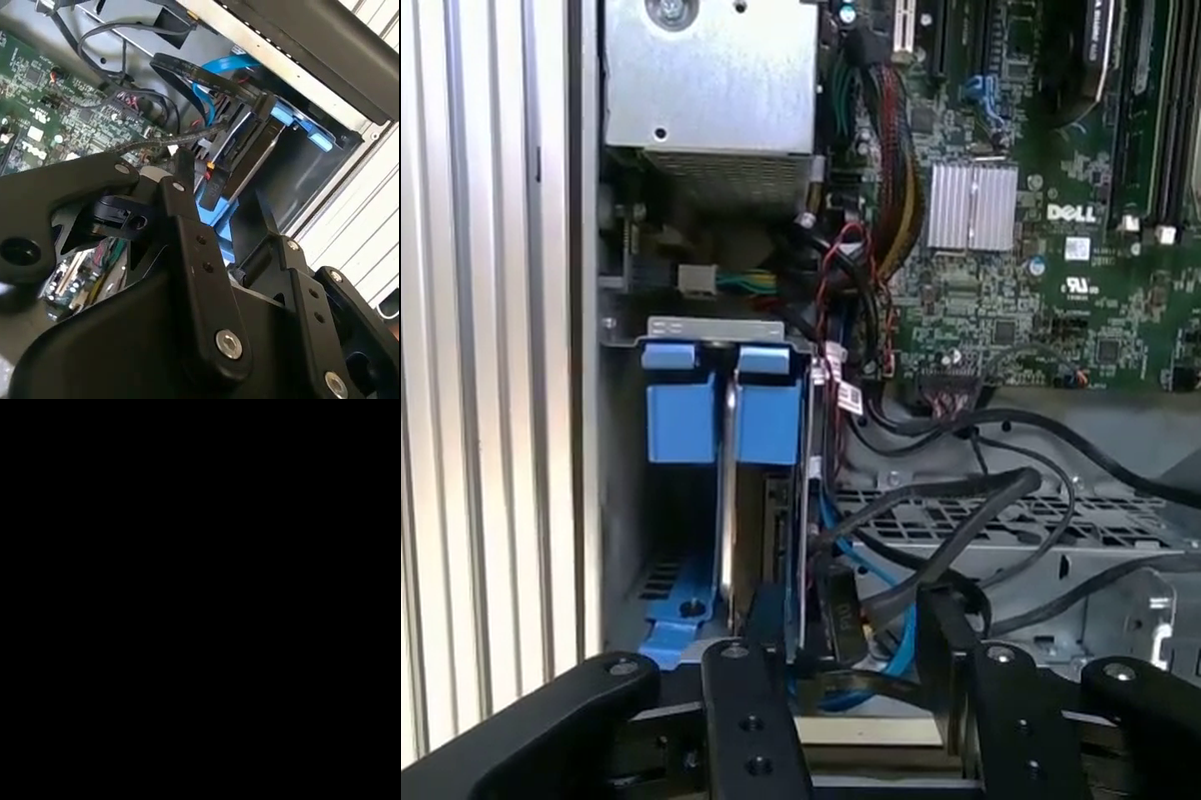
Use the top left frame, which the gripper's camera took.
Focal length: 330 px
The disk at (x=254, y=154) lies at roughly 8.8 inches from the camera.
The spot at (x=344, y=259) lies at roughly 17.2 inches from the camera.
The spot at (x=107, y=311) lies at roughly 2.7 inches from the camera.
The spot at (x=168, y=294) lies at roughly 3.1 inches from the camera.
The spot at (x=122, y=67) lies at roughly 12.3 inches from the camera.
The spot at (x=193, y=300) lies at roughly 2.8 inches from the camera.
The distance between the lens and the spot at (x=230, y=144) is 8.8 inches.
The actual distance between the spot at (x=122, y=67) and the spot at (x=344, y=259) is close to 14.2 inches.
